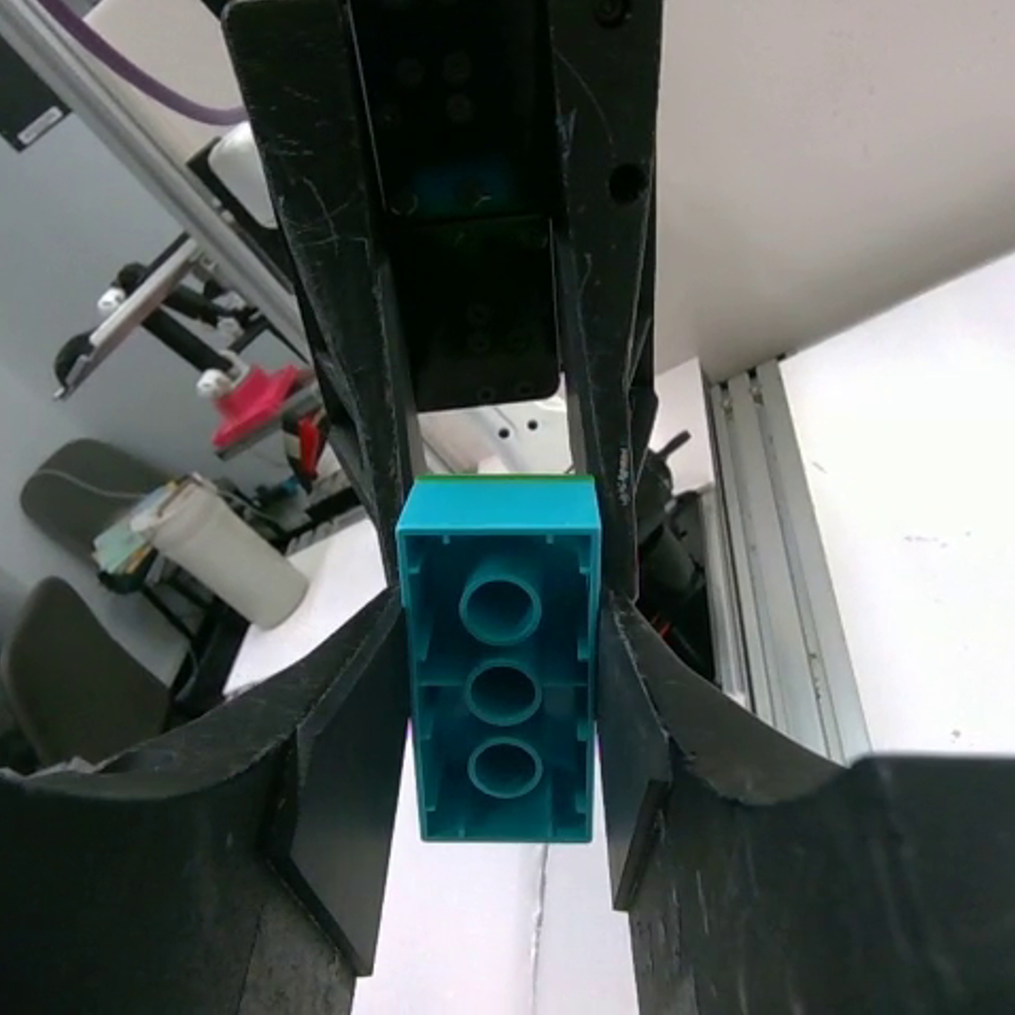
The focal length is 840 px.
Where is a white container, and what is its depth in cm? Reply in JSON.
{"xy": [194, 527], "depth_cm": 87.8}
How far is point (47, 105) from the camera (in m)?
0.82
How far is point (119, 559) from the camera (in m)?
2.46
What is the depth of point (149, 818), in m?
0.05
